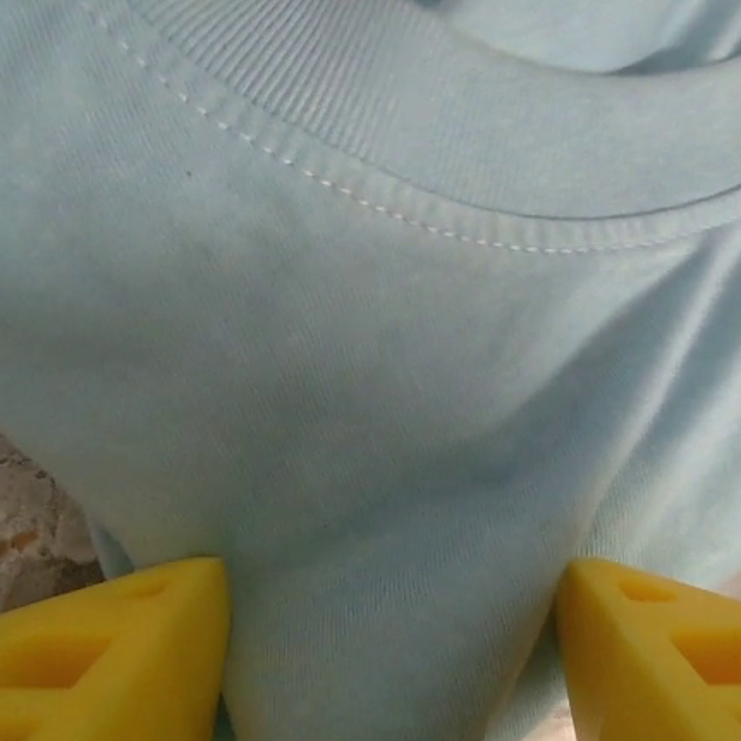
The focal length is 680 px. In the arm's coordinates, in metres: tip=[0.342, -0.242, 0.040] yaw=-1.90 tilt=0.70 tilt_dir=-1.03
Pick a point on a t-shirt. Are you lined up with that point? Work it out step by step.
T-shirt: at (399, 269)
Going straight down, the gripper lands at: (392, 596)
Gap right in the picture ≈ -0.001 m
Gap up in the picture ≈ 0.044 m
Picture right, in the arm's axes = (cos(yaw), sin(yaw)) = (cos(-1.90), sin(-1.90)) = (-0.323, -0.946)
Picture up, in the arm's axes = (-sin(yaw), cos(yaw)) = (0.946, -0.323)
Move = gap right × picture right + gap up × picture up = -0.001 × (-0.323, -0.946) + 0.044 × (0.946, -0.323) = (0.042, -0.013) m
New position = tip + move = (0.342, -0.242) + (0.042, -0.013) = (0.384, -0.255) m
Length of the move = √(0.042² + (-0.013)²) = 0.044 m
Lined up (within 0.02 m)? 0.044 ≥ 0.02, so no
